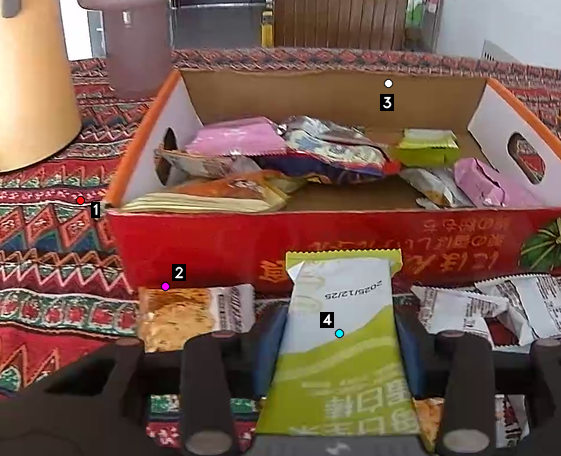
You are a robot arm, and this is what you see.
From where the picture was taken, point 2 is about 269 mm away.
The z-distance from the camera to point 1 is 355 mm.
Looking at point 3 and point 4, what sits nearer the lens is point 4.
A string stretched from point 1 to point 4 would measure 310 mm.
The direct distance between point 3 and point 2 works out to 291 mm.
